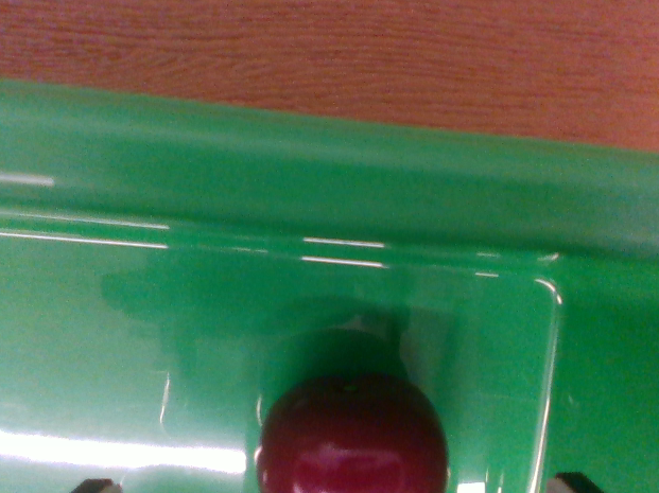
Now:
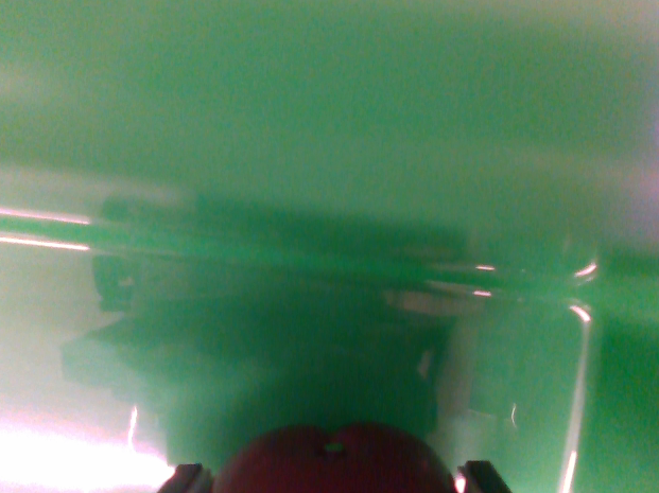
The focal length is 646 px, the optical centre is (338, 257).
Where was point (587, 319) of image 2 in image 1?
[553, 289]
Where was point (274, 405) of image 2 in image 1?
[316, 363]
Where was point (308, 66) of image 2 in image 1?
[334, 106]
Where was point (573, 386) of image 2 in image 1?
[546, 343]
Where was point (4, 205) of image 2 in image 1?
[115, 218]
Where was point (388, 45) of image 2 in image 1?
[394, 87]
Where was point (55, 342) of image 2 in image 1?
[154, 319]
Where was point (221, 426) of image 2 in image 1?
[277, 379]
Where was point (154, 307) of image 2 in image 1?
[225, 291]
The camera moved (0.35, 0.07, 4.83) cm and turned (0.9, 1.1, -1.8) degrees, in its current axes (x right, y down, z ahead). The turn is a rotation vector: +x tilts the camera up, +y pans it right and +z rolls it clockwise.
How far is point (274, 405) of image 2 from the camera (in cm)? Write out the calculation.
Same point in image 1: (316, 363)
Lens distortion: small
Corrected for the turn = (316, 363) rotated by (-0.9, -1.1, 1.8) degrees = (300, 373)
Parallax in y = 373 − 405 = -32 px
Pixels from centre = 373 − 257 = 116 px
Depth = (focal length × move down − pixels from centre × move ahead) ÷ parallax = (646 × 0.07 − 116 × 4.83) ÷ (-32) = (45.22 − 560.28) ÷ (-32) = -515.06 ÷ (-32) = 16.1 cm
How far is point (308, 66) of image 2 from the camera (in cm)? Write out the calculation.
Same point in image 1: (334, 106)
Lens distortion: small
Corrected for the turn = (334, 106) rotated by (-0.9, -1.1, 1.8) degrees = (326, 116)
Parallax in y = 116 − 66 = 50 px
Pixels from centre = 116 − 257 = -141 px
Depth = (focal length × move down − pixels from centre × move ahead) ÷ parallax = (646 × 0.07 − (-141) × 4.83) ÷ 50 = (45.22 − (-681.03)) ÷ 50 = 726.25 ÷ 50 = 14.5 cm
